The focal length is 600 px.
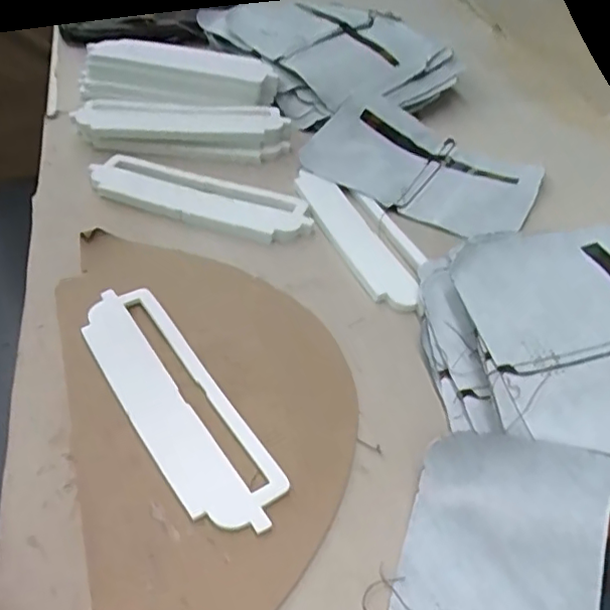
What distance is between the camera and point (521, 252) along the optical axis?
1.275 ft

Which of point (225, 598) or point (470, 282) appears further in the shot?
point (470, 282)

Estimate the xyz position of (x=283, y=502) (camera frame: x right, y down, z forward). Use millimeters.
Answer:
(-11, 102, 308)

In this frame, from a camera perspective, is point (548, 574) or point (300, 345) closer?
point (548, 574)

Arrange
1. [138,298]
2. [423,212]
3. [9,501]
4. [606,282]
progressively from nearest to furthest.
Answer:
[9,501], [606,282], [138,298], [423,212]

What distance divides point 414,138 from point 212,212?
0.214 metres

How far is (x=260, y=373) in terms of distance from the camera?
387 mm

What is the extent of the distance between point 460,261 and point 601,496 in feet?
0.553

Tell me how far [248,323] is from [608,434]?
222 mm

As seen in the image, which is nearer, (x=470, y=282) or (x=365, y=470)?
(x=365, y=470)

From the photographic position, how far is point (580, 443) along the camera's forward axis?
290 mm

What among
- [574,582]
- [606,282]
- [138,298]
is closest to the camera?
[574,582]

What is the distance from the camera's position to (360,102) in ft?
1.824

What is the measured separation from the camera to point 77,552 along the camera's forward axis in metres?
0.286

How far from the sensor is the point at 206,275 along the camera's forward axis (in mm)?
426

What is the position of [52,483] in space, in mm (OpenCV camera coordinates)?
(-130, 92, 310)

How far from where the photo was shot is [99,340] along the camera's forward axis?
38.7 cm

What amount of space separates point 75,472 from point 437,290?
0.246m

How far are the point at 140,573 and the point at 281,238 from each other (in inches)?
10.18

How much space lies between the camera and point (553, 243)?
0.394m

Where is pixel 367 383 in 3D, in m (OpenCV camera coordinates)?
(0.038, 0.047, 0.358)

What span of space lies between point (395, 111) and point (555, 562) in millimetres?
423

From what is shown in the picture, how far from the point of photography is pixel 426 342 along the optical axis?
1.254 feet
